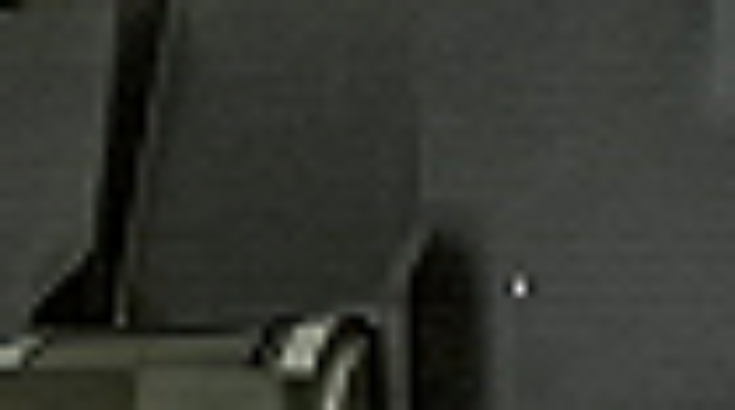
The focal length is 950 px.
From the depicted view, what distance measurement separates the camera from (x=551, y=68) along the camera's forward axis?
1.481 ft

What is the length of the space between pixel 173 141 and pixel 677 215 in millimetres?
303

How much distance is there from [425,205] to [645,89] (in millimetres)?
112

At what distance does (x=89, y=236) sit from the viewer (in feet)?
1.746

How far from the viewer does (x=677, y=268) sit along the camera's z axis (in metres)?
0.409

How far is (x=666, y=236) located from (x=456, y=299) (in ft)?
0.311

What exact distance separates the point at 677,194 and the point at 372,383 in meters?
0.157

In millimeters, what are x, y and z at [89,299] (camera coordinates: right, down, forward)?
(-156, 53, 525)

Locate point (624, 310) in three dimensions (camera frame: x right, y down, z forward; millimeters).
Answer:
(111, 46, 409)

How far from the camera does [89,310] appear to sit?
52.4 centimetres

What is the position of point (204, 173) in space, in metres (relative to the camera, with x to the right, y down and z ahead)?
(-0.096, -0.018, 0.559)

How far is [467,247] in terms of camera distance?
0.436m

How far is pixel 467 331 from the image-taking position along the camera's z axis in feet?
1.389

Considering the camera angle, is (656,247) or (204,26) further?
(204,26)

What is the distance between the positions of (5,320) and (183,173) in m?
0.134

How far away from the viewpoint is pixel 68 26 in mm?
589

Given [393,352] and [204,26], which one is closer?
[393,352]

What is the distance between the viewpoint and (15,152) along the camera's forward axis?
1.886 ft

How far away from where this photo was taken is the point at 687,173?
0.419 m
